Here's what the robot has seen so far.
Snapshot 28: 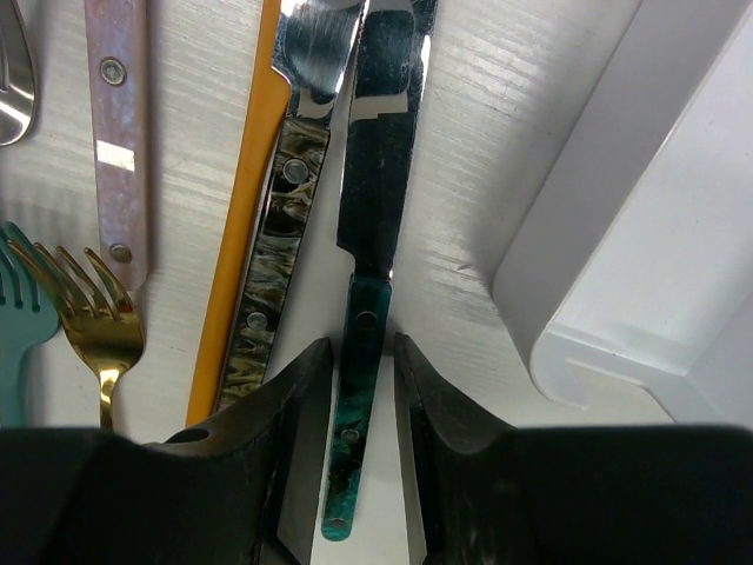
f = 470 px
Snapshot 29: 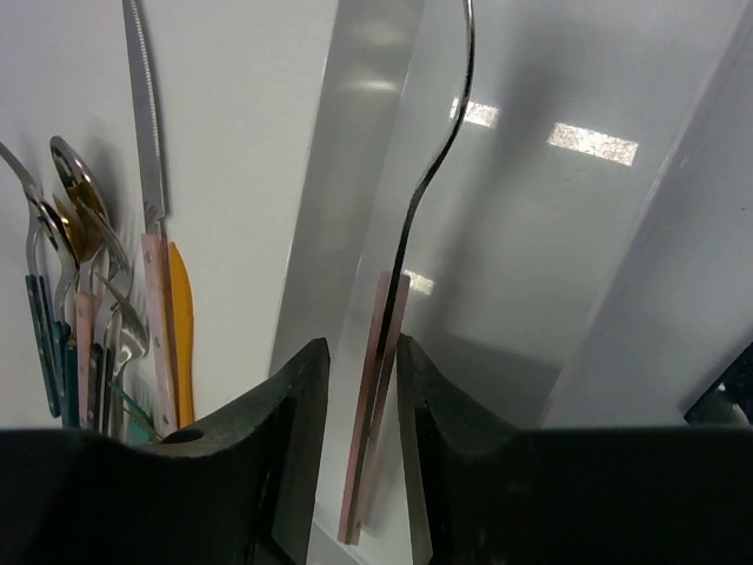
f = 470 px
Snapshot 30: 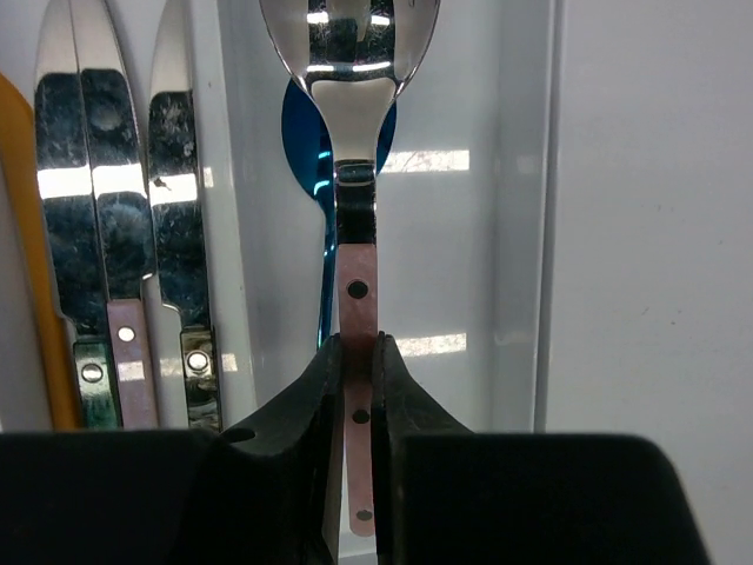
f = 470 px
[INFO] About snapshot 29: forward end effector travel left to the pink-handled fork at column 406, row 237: 0.025 m.
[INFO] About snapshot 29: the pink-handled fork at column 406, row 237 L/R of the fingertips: Right.
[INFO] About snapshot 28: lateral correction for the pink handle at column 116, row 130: Left 0.058 m.
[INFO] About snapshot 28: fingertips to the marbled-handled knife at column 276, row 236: 0.046 m.
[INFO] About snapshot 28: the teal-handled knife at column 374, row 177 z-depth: 0.121 m.
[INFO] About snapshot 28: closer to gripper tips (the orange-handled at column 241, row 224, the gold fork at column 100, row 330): The orange-handled.
